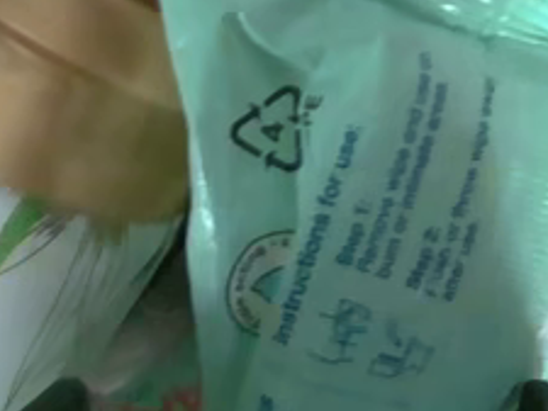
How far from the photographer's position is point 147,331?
11.9 cm

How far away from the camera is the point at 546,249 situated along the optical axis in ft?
0.278

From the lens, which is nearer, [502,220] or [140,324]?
[502,220]

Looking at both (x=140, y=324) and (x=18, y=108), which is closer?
(x=18, y=108)

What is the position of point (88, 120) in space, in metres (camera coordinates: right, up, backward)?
(-0.021, 0.010, -0.091)

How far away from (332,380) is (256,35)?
0.121 ft

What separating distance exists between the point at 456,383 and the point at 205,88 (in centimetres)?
4.1

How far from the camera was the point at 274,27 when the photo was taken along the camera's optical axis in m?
0.080

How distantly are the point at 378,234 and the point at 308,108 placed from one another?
0.015 meters

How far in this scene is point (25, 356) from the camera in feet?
0.339

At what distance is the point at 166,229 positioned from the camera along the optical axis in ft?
0.350

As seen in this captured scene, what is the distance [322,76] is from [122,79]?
25 millimetres

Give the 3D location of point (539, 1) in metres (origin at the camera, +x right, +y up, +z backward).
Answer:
(0.031, 0.024, -0.091)

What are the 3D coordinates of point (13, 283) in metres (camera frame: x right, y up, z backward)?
(-0.031, -0.009, -0.097)

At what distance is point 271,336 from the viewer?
0.274ft

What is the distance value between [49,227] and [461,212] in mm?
48

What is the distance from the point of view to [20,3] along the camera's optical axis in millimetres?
87

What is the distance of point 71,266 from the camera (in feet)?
0.325

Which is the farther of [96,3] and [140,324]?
[140,324]

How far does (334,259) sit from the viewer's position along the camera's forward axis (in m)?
0.081
